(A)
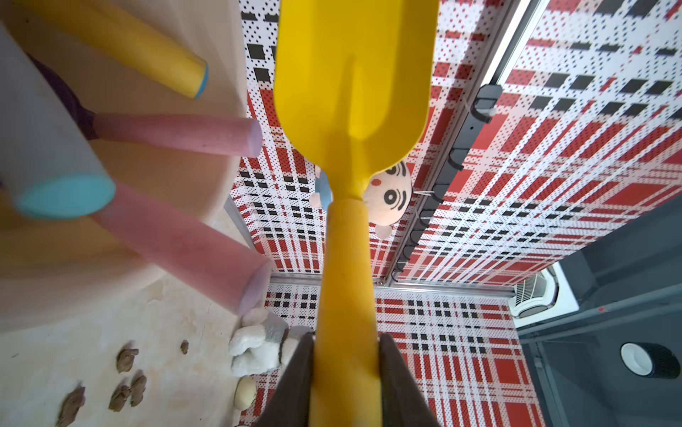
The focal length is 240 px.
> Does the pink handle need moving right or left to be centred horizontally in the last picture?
Right
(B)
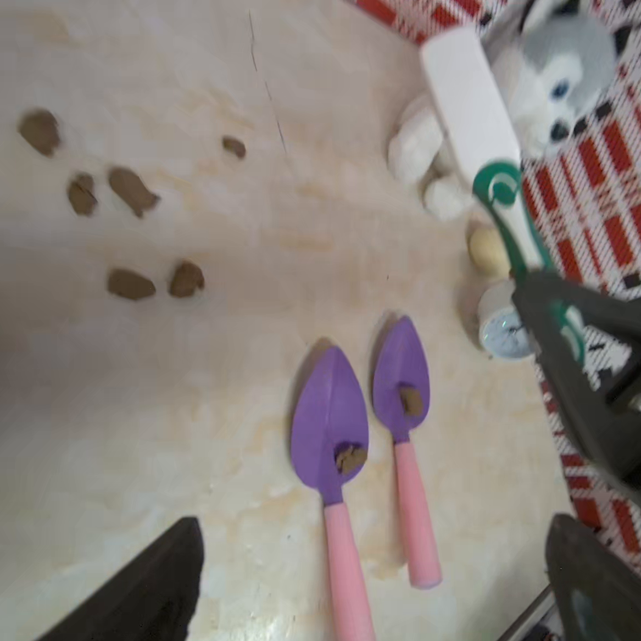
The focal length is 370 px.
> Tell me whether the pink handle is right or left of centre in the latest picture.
Right
